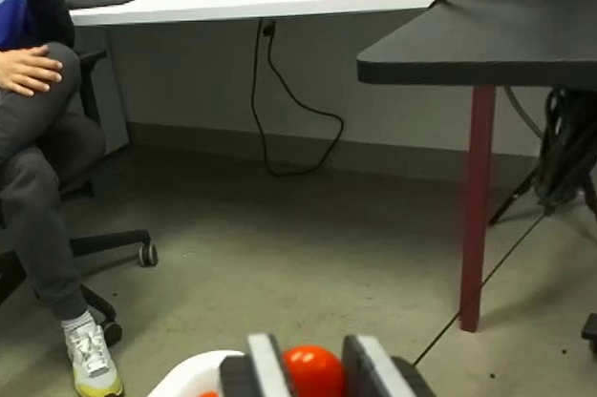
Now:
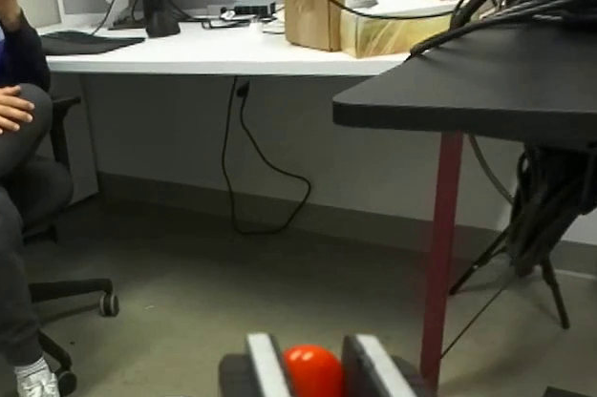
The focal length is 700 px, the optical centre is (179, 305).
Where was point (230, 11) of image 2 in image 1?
out of view
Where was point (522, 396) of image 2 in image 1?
[566, 323]
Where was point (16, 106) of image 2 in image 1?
[45, 66]
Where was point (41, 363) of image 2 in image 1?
[86, 316]
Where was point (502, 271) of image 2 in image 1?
[543, 198]
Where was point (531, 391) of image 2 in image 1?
[574, 318]
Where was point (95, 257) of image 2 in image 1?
[130, 208]
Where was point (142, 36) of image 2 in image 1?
out of view
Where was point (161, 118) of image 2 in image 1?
[188, 63]
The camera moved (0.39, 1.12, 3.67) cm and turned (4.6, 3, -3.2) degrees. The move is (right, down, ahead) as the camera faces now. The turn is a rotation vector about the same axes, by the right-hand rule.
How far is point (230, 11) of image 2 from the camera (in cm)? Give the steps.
Match in image 1: out of view, so can't triangulate
Depth by eye ≈ 234.1 cm
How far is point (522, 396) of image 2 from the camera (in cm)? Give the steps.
Match in image 1: (566, 323)
Lens distortion: small
Corrected for the turn = (566, 323) rotated by (-4.6, -3, 3.2) degrees = (519, 398)
Disparity in x = 519 - 522 = -3 px, too small to triangulate
Depth by eye ≈ 163.9 cm
